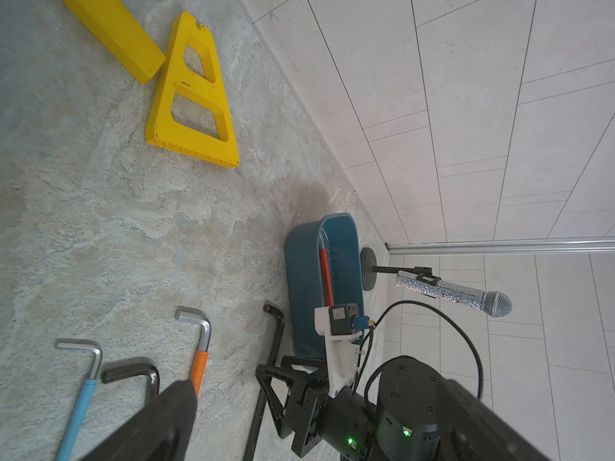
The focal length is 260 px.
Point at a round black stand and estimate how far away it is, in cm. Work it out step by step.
Pixel: (369, 263)
Opposite edges: (367, 247), (370, 290)
Size in the image = sqrt((370 - 367)^2 + (290 - 247)^2) = 43 px
True size: about 11.0 cm
Distance from the camera = focal length * true size / size in the image = 260 * 11.0 / 43 = 66.5 cm
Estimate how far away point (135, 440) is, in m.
0.064
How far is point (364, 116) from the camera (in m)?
0.484
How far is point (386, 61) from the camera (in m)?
0.387
